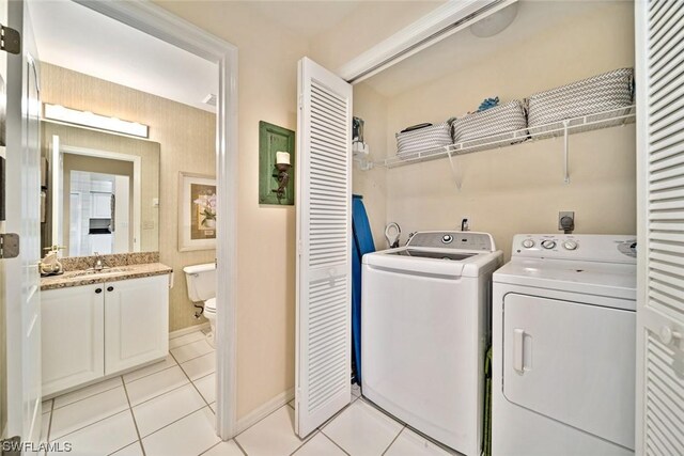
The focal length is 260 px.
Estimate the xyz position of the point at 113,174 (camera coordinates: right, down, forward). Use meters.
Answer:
(-2.14, -0.50, 2.42)

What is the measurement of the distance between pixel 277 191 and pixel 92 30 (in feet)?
5.46

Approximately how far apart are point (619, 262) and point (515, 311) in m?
0.63

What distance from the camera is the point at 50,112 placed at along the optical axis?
6.75ft

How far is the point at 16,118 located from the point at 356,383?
2.30 m

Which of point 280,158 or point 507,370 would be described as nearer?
point 507,370

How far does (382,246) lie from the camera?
7.91 feet

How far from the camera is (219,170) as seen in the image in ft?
4.74

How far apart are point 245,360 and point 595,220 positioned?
222 cm

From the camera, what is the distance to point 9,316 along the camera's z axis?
927 millimetres

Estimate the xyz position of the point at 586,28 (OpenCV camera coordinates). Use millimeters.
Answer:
(1445, -1182, 1527)

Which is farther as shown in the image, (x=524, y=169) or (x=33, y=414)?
(x=524, y=169)

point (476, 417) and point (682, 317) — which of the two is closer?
point (682, 317)

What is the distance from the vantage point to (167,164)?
8.79 ft

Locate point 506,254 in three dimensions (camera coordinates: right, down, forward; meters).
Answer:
(1.16, 0.19, 1.83)

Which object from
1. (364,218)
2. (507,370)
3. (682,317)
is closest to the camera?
(682,317)

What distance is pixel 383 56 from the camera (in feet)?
4.98

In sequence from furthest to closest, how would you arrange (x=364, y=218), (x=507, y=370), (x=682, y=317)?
(x=364, y=218)
(x=507, y=370)
(x=682, y=317)

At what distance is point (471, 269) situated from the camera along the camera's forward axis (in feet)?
4.12

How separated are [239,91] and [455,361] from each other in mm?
1893

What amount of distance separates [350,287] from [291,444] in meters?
0.92

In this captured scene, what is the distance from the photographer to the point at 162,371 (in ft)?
7.13

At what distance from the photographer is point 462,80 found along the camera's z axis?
2.02 meters
